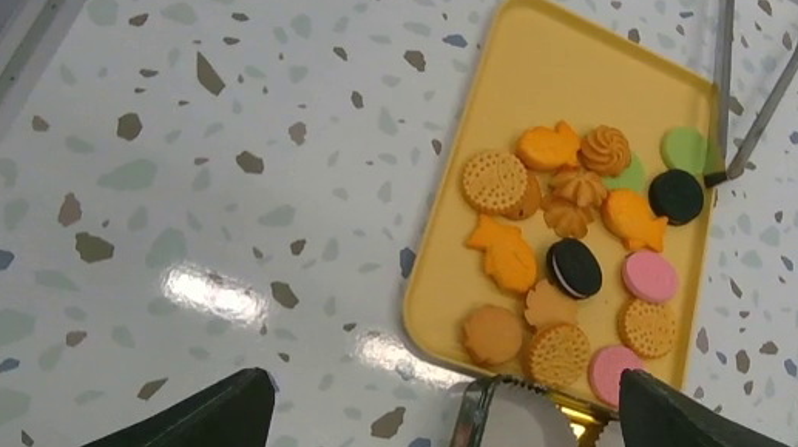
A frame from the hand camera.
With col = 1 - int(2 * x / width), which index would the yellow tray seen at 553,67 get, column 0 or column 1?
column 0
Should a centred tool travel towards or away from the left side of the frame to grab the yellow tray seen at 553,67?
away from
